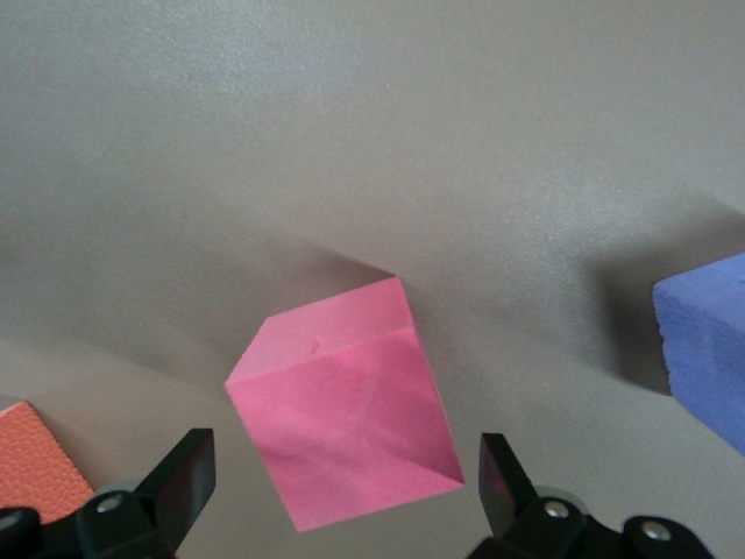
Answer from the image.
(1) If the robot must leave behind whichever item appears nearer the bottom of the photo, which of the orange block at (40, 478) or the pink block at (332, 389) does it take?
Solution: The pink block.
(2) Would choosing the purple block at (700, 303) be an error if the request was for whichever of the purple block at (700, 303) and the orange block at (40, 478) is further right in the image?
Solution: No.
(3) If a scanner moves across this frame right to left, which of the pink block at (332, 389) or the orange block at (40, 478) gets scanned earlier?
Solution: The pink block.
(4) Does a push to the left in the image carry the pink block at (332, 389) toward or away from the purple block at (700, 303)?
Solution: Away from.
